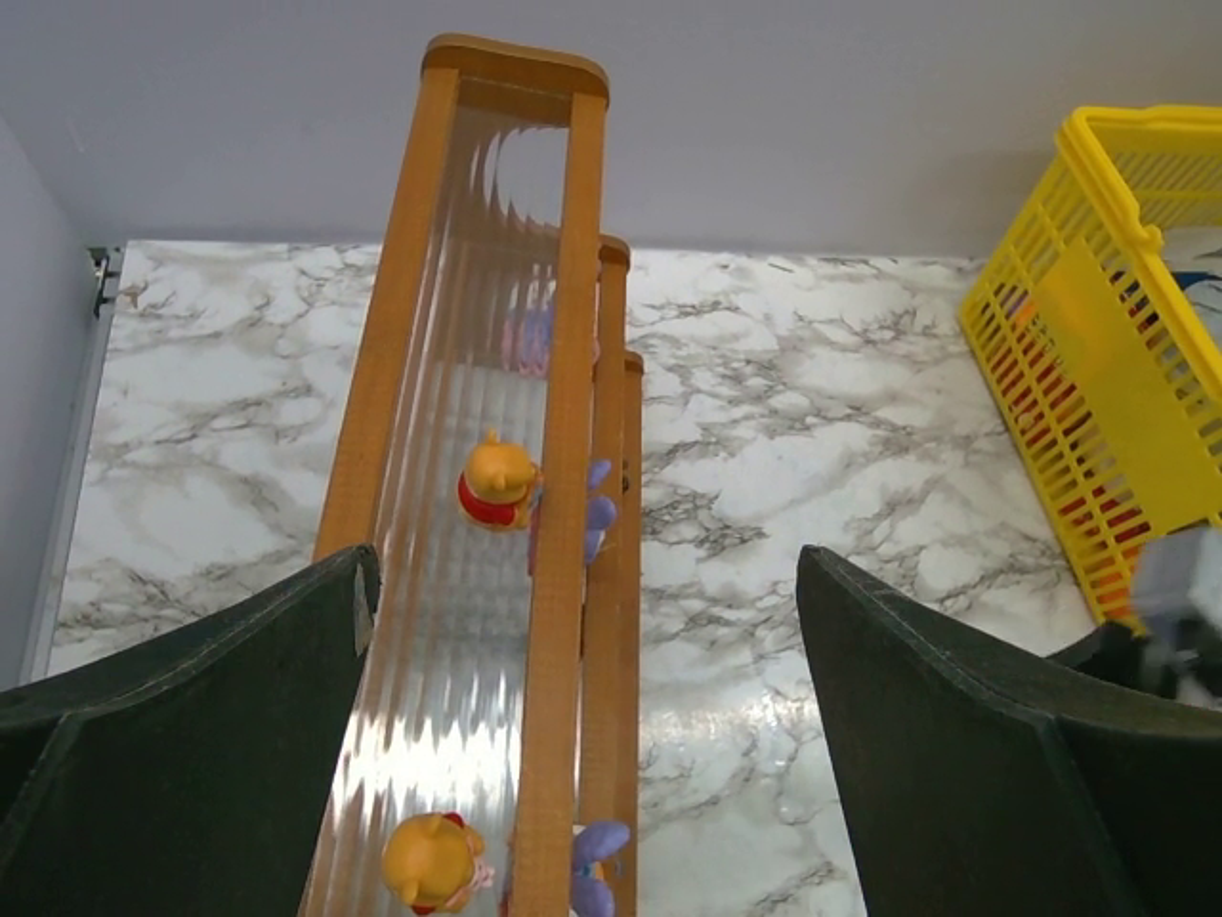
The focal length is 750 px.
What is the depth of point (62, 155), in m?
0.600
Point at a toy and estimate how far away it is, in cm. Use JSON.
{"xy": [499, 482], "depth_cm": 26.8}
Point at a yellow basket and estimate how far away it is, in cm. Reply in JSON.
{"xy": [1100, 363], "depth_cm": 63.5}
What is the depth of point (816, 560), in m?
0.136
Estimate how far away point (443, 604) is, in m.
0.294
